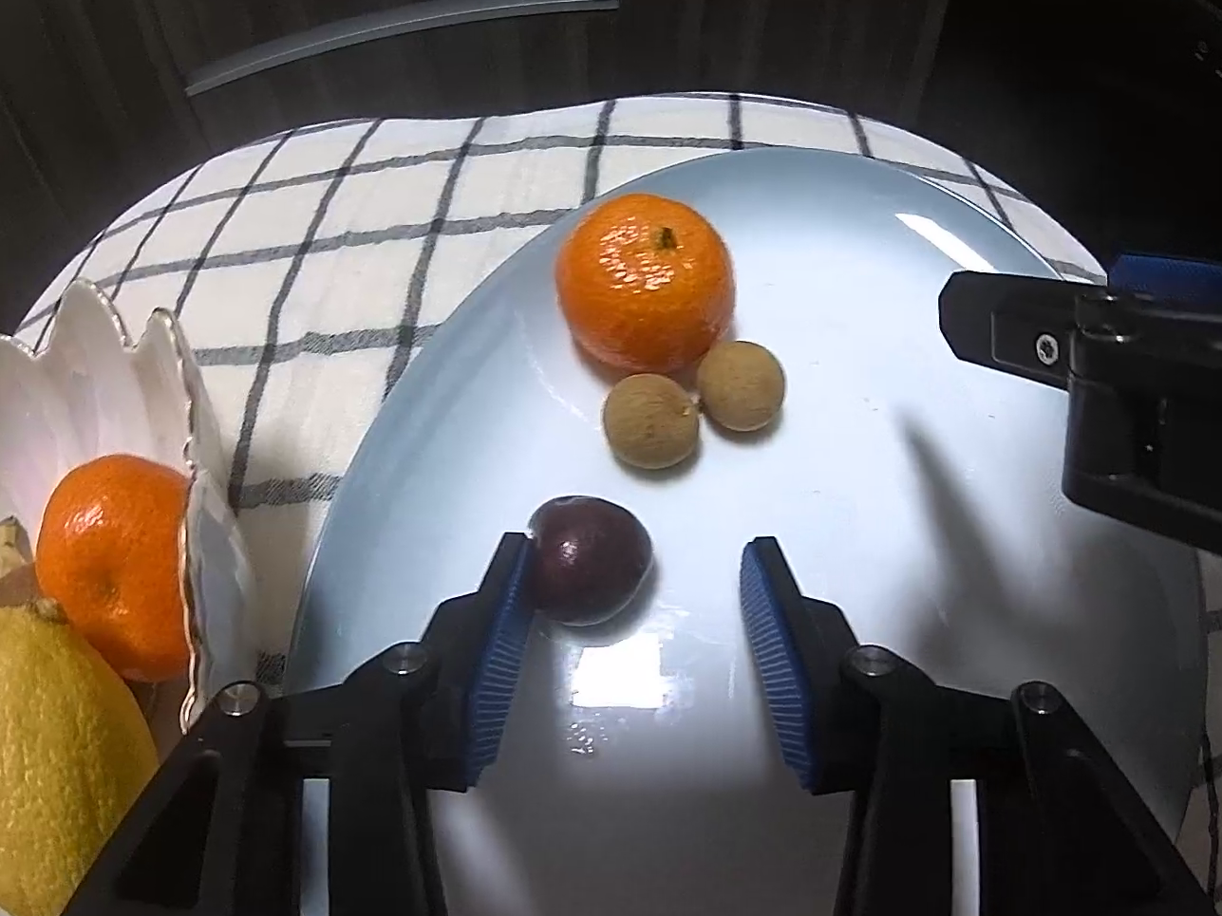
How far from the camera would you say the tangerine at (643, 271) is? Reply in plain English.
The tangerine at (643, 271) lies at roughly 5.4 inches from the camera.
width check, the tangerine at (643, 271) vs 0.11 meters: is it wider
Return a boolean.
False
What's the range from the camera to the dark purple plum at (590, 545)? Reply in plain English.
In camera coordinates, the dark purple plum at (590, 545) has a depth of 4.5 inches.
